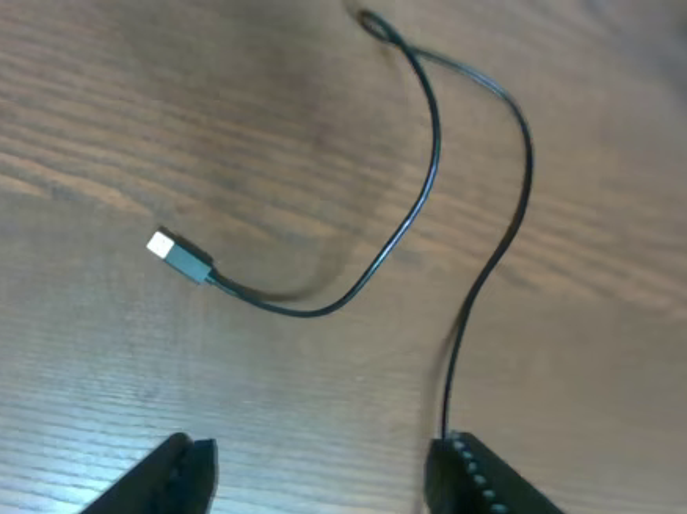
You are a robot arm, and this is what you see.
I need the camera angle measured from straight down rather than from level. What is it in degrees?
18 deg.
